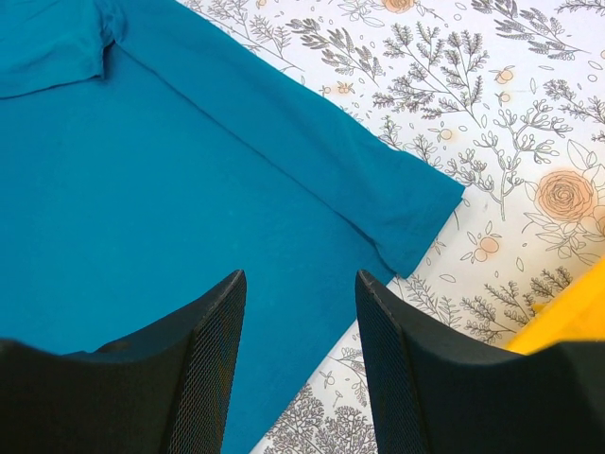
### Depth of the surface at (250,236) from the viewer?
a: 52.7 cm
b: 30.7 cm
b

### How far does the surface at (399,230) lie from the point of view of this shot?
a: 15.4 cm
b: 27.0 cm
b

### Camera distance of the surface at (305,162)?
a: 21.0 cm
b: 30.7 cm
b

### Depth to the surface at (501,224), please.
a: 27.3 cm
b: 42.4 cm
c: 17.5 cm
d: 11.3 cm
a

